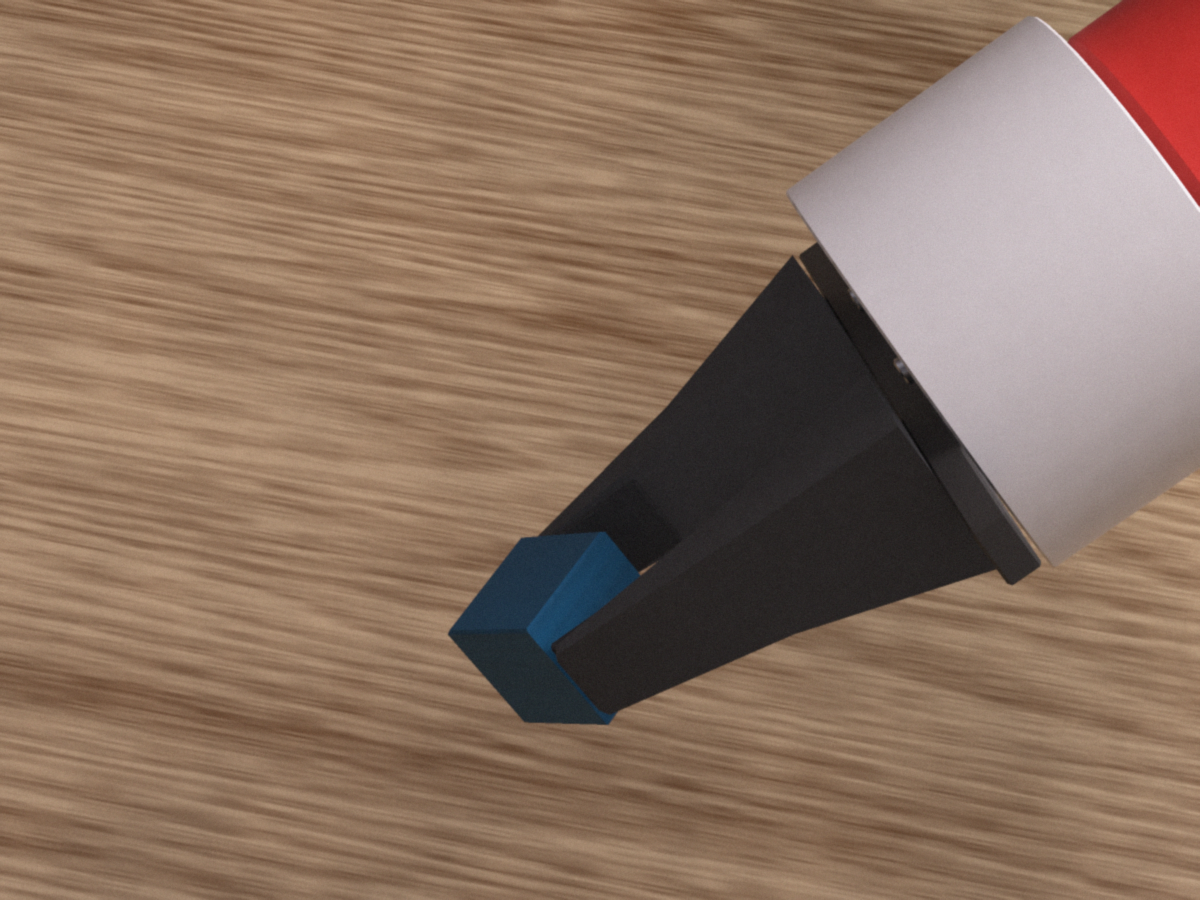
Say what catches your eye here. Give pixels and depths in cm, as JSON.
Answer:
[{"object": "cube", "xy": [537, 617], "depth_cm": 41.2}]

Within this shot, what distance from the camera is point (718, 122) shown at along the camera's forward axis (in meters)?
0.735

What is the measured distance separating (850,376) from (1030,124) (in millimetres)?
70

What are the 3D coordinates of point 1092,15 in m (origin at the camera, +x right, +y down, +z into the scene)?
(0.152, -0.134, 0.762)

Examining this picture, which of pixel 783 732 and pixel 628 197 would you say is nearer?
pixel 783 732

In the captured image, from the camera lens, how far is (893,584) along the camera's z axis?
0.394m

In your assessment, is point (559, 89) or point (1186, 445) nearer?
point (1186, 445)

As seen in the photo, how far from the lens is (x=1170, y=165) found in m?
0.383

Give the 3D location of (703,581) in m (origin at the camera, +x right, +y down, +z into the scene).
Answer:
(0.017, 0.021, 0.398)

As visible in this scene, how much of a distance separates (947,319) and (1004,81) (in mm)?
42

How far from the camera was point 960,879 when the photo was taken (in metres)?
0.613

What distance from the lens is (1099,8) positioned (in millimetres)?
763

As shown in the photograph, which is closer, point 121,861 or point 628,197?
point 121,861

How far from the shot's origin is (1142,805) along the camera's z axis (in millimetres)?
626

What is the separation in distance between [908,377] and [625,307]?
0.306m

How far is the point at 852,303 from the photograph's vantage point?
1.460 ft

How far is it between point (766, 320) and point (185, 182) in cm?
31.8

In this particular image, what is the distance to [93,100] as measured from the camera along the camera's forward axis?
2.397ft
